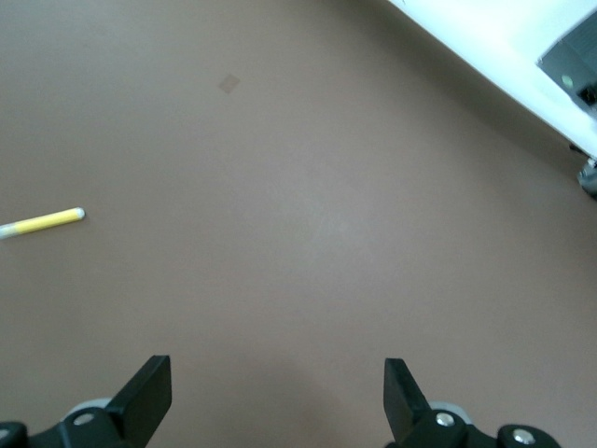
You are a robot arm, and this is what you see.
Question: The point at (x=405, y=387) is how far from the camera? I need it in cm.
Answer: roughly 12.2 centimetres

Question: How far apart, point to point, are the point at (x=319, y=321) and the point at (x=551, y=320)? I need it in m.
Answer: roughly 0.312 metres

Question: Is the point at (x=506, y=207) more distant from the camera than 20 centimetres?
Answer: yep

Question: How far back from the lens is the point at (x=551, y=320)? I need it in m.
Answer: roughly 0.481 metres

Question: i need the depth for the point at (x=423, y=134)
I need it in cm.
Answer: roughly 53.4 centimetres

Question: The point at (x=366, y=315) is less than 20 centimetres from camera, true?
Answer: nope

